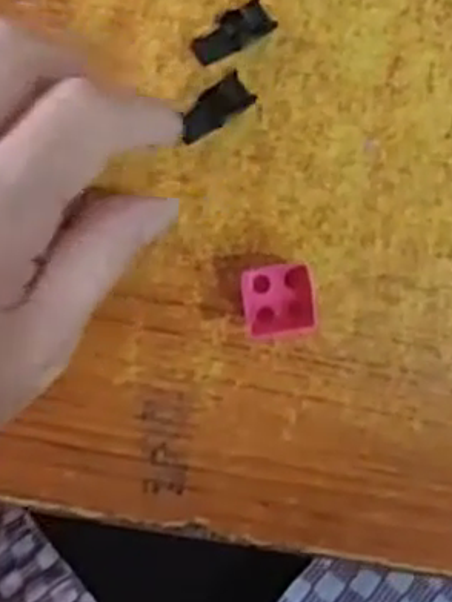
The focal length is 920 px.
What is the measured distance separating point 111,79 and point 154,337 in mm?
82

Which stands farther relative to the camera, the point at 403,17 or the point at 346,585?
the point at 346,585

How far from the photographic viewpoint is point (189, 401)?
295 mm

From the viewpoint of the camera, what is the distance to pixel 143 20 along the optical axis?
0.288m

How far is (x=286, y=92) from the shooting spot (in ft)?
0.938

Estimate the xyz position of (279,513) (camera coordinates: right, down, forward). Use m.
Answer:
(0.017, 0.066, 0.295)

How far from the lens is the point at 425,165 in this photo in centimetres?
28.5

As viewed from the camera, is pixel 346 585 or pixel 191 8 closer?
pixel 191 8

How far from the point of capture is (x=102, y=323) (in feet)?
0.972

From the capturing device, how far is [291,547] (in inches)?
11.60

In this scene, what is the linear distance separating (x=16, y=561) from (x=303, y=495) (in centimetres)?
16.9

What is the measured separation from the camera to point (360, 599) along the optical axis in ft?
1.282

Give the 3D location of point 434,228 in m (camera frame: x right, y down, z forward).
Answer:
(0.066, -0.023, 0.286)

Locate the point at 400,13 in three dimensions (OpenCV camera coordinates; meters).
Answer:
(0.055, -0.091, 0.281)

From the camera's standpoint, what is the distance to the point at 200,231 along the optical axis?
0.955ft

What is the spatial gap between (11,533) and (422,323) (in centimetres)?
22.2

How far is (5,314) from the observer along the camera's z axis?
0.758ft

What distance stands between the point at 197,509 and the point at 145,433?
0.094ft

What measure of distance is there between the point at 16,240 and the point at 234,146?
0.091 meters
